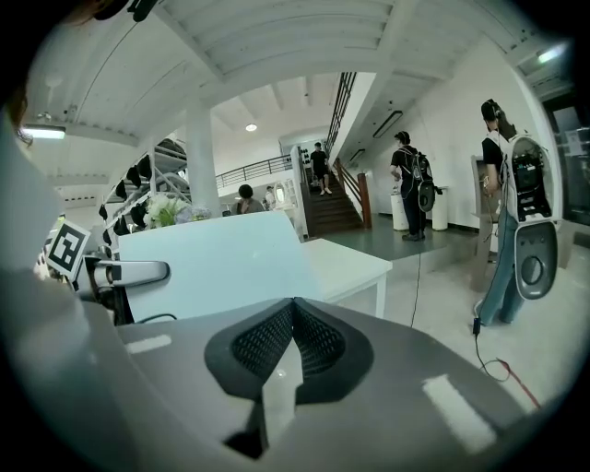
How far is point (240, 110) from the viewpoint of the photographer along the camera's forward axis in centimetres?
507.0

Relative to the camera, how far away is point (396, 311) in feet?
3.319

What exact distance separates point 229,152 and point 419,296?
905.4 centimetres

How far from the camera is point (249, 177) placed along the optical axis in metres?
6.969

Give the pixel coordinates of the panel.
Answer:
(213, 263)

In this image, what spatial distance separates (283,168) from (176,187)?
634.6 centimetres

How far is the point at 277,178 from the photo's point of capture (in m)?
6.730

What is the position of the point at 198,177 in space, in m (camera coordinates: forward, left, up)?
(1.271, 1.052, 0.589)

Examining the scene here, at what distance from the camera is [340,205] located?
12.761 ft

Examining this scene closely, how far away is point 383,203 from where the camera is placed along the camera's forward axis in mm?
4021

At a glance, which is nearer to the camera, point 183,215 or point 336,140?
point 183,215

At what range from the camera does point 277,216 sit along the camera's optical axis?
0.344 meters

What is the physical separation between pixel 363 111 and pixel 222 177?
24.404ft

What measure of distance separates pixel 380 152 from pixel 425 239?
3.017 metres

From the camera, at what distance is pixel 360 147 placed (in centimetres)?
397.5

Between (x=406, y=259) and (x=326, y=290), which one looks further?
(x=406, y=259)

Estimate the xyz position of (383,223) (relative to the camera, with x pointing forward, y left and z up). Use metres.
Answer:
(3.087, -2.151, 0.206)

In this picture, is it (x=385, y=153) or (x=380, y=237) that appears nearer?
(x=380, y=237)
